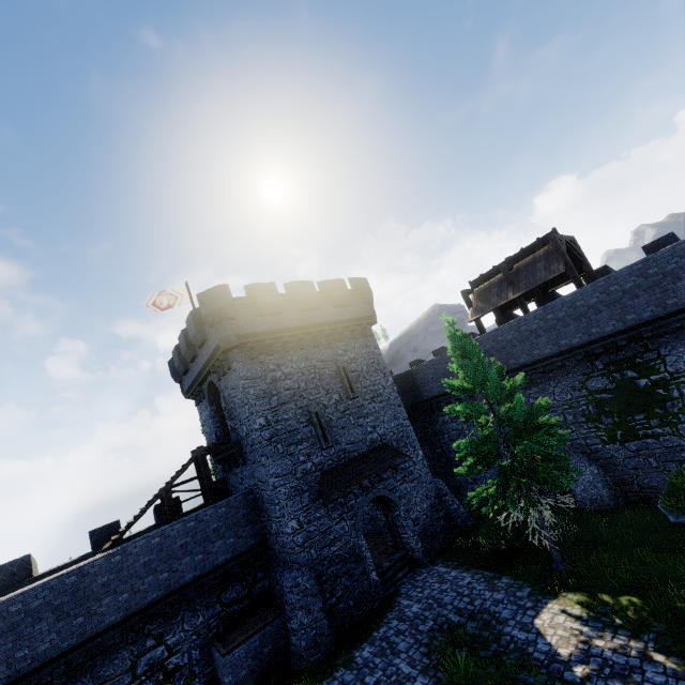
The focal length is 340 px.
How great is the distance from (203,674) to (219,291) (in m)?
17.2

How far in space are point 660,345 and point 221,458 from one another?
2332 cm

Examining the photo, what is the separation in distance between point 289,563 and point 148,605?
5.96 m

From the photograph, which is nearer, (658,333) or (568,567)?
(568,567)

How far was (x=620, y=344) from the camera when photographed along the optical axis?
639 inches

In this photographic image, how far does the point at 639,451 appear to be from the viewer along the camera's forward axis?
54.4 feet

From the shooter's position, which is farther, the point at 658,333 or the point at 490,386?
the point at 658,333

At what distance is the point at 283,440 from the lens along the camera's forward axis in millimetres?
17078

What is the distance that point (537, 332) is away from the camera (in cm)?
1888

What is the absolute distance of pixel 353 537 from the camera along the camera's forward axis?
17.1m

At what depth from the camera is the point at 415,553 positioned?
18.6 metres

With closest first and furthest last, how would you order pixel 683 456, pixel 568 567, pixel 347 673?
pixel 347 673
pixel 568 567
pixel 683 456

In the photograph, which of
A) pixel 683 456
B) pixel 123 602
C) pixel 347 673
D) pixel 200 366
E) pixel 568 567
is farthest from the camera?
pixel 200 366

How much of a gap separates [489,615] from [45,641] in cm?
1625

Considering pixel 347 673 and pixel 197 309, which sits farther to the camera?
pixel 197 309

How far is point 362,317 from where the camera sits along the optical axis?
2266 cm

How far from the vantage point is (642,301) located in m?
15.3

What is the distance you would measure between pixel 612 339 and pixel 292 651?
1979 centimetres

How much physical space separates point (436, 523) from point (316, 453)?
8.64 metres

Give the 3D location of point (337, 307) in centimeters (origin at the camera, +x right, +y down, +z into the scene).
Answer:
(-31, -222, 2184)

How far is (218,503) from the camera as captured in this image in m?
17.3

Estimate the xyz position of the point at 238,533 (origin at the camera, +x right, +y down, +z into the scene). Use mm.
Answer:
(-5242, 9596, 17203)

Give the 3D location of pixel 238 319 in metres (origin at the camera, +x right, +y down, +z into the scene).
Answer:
(-5.41, -1.19, 17.77)
